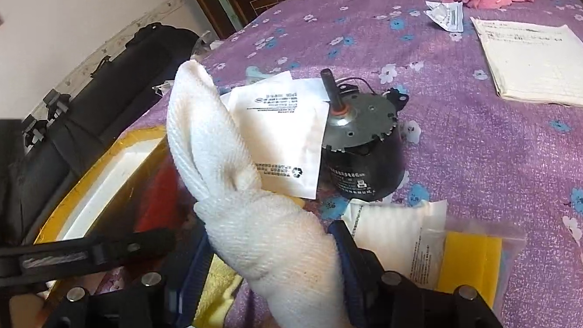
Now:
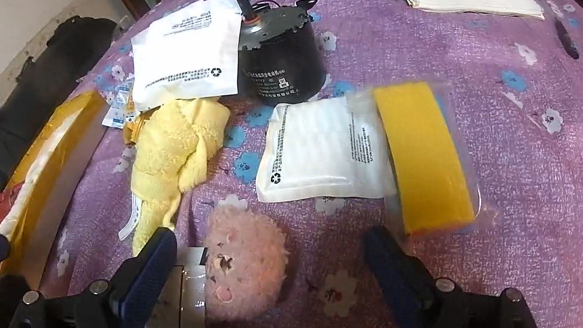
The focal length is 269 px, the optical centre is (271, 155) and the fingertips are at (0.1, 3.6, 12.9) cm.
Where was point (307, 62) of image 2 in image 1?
[388, 160]
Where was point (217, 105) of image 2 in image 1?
[293, 209]
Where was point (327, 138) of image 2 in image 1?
[393, 253]
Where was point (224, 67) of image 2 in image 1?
[305, 167]
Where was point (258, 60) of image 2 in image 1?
[341, 160]
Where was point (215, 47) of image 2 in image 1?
[299, 142]
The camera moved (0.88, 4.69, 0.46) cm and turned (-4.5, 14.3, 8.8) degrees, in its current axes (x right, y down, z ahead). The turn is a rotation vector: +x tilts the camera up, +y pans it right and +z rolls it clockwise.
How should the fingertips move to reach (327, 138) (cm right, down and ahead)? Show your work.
Same point in image 1: (393, 253)
Lens distortion: too large to triangulate
Depth by eye ≈ 15.3 cm
Right of the camera = (x - centre x) × depth / focal length = (327 - 271) × 15.3 / 269 = 3.2 cm
Down from the camera = (y - centre y) × depth / focal length = (138 - 155) × 15.3 / 269 = -1.0 cm
From the fingertips = (right, down, depth) - fingertips = (3.2, -1.0, 15.3) - (0.1, 3.6, 12.9) = (3.1, -4.6, 2.4) cm
If I closed now, would that point be between the fingertips? no
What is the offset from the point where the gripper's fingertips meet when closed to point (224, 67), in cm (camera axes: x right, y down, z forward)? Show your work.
Same point in image 1: (305, 167)
Lens distortion: small
Corrected for the turn = (305, 167) rotated by (4.5, -14.3, -8.8) degrees = (238, 146)
Disparity in y = 146 - 67 = 79 px
Pixels from centre = 146 - 155 = -9 px
Depth = (focal length × move down - pixels from centre × move ahead) / disparity = (269 × 4.69 - (-9) × 0.46) / 79 = (1261.61 - (-4.14)) / 79 = 1265.75 / 79 = 16.0 cm
Right of the camera ≈ -2.9 cm
Down from the camera ≈ -5.4 cm
From the fingertips = (right, down, depth) - fingertips = (-2.9, -5.4, 16.0) - (0.1, 3.6, 12.9) = (-3.0, -9.0, 3.1) cm
If I closed now, would that point be between the fingertips? no
